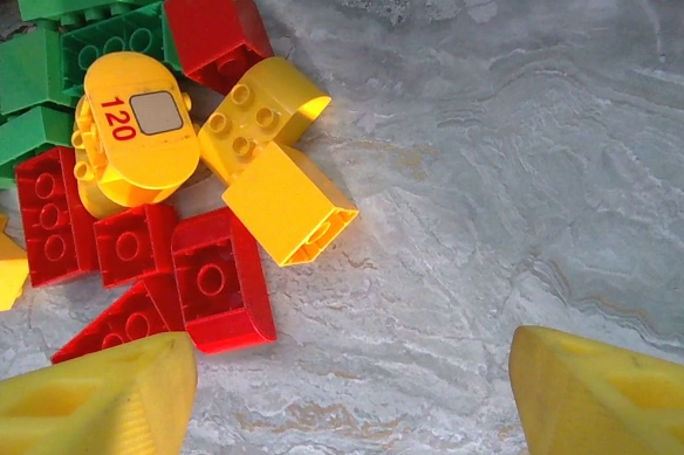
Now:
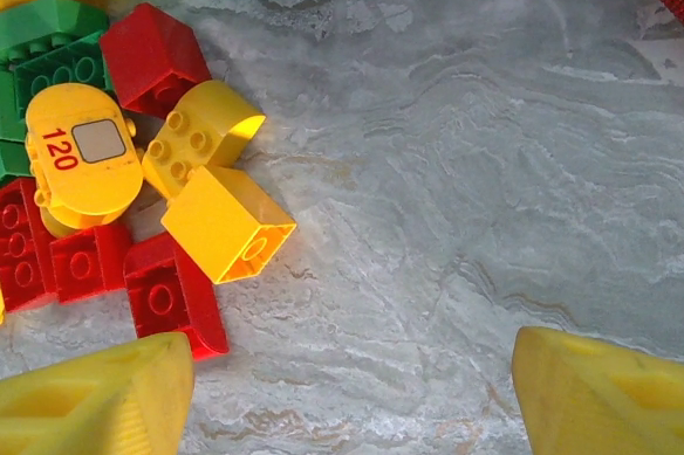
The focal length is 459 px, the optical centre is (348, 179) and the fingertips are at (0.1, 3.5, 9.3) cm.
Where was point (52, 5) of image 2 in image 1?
out of view
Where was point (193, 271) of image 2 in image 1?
[248, 253]
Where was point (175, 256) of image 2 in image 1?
[231, 235]
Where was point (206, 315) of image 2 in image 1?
[258, 299]
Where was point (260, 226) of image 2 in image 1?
[334, 208]
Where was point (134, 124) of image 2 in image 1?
[189, 98]
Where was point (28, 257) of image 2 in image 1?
[61, 231]
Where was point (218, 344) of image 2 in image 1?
[268, 330]
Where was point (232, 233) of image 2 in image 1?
[303, 213]
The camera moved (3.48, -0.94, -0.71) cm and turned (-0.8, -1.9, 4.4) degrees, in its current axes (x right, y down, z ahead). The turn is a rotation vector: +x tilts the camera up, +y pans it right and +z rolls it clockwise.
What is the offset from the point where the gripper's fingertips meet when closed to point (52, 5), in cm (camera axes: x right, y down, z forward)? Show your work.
Same point in image 1: out of view, so can't triangulate
Estimated depth ≈ 22.5 cm
Right of the camera ≈ -14.7 cm
Down from the camera ≈ -8.7 cm
From the fingertips = (right, down, depth) − fingertips = (-14.7, -8.7, 22.5) − (0.1, 3.5, 9.3) = (-14.8, -12.2, 13.2) cm
Between the fingers? no
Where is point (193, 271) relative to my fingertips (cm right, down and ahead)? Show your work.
Same point in image 1: (248, 253)
Lens distortion: small
Corrected for the turn = (248, 253) rotated by (0.8, 1.9, -4.4) degrees = (270, 253)
Parallax in x = 270 − 193 = 77 px
Pixels from centre = 270 − 348 = -78 px
Depth = (focal length × move right − pixels from centre × move ahead) ÷ parallax = (459 × 3.48 − (-78) × (-0.71)) ÷ 77 = (1597.32 − 55.38) ÷ 77 = 1541.94 ÷ 77 = 20.0 cm
Right of the camera = (x − centre x) × depth ÷ focal length = (193 − 348) × 20.0 ÷ 459 = -6.8 cm
Down from the camera = (y − centre y) × depth ÷ focal length = (271 − 179) × 20.0 ÷ 459 = 4.0 cm
From the fingertips = (right, down, depth) − fingertips = (-6.8, 4.0, 20.0) − (0.1, 3.5, 9.3) = (-6.9, 0.5, 10.7) cm
Between the fingers? no
